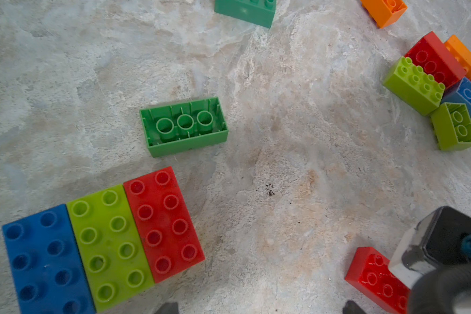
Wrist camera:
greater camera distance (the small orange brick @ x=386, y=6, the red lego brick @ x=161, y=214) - The small orange brick.
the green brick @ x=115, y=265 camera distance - 13.1 cm.
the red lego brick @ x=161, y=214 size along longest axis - 6.1 cm.
